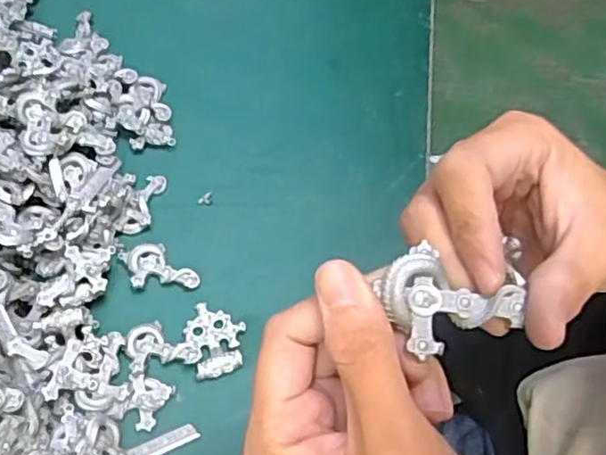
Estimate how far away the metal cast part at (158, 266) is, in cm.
40.0
